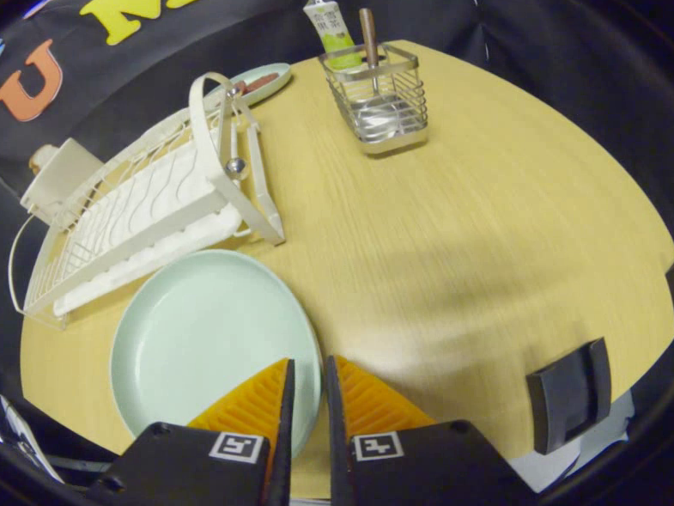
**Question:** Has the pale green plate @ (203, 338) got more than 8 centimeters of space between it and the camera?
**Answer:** Yep.

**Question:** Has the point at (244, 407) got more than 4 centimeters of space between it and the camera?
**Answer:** Yep.

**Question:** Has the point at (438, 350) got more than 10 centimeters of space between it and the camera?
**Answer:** Yep.

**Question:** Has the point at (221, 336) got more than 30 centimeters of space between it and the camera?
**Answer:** Nope.

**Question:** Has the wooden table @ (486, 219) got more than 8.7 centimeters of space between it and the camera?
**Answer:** Yep.

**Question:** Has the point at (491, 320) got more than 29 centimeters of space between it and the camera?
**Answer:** Nope.

